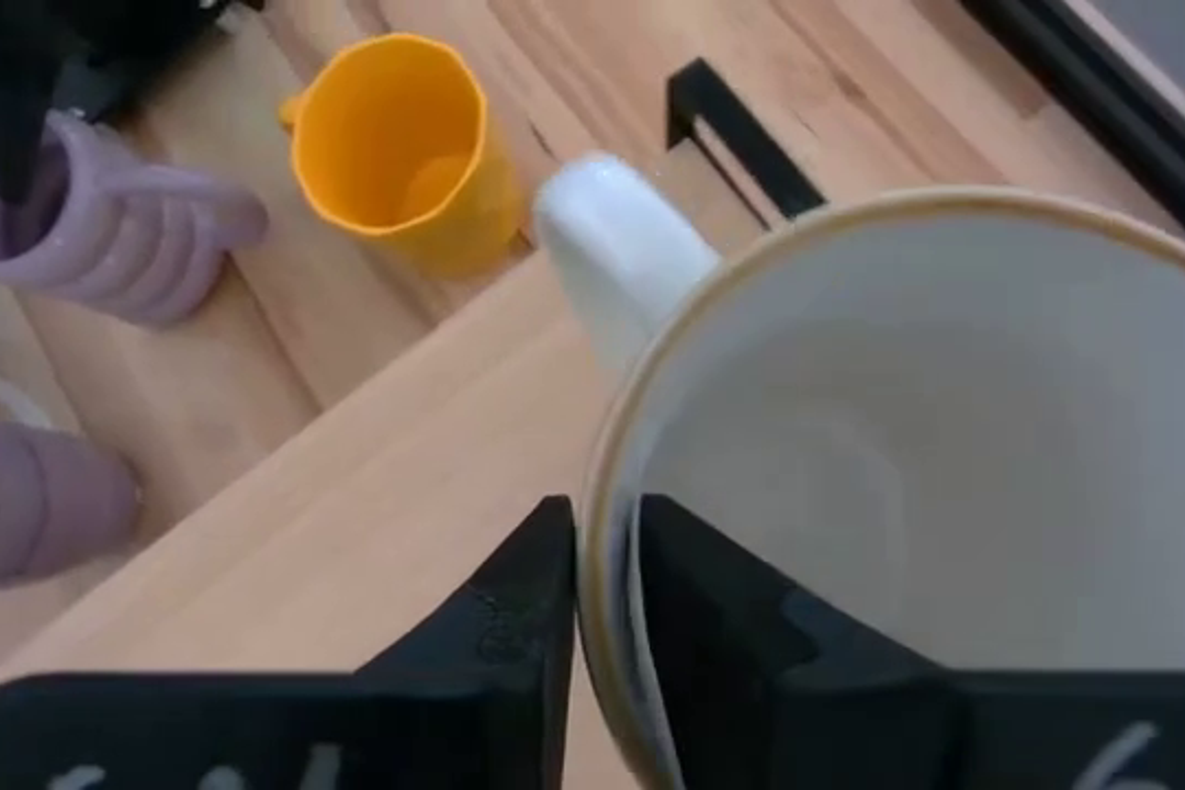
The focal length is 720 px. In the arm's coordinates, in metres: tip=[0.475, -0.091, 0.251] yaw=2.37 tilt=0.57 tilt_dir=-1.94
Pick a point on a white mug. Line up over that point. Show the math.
White mug: at (903, 459)
Spot straight below the gripper: (615, 521)
Gap right in the picture ≈ 0.045 m
Gap up in the picture ≈ 0.011 m
Picture right, in the arm's axes = (cos(yaw), sin(yaw)) = (cos(2.37), sin(2.37)) = (-0.717, 0.697)
Picture up, in the arm's axes = (-sin(yaw), cos(yaw)) = (-0.697, -0.717)
Move = gap right * picture right + gap up * picture up = 0.045 * (-0.717, 0.697) + 0.011 * (-0.697, -0.717) = (-0.040, 0.023) m
Target = tip + move = (0.475, -0.091) + (-0.040, 0.023) = (0.435, -0.068) m
Length of the move = sqrt((-0.040)^2 + 0.023^2) = 0.046 m
Lined up already (within 0.02 m)? 0.046 >= 0.02, so no
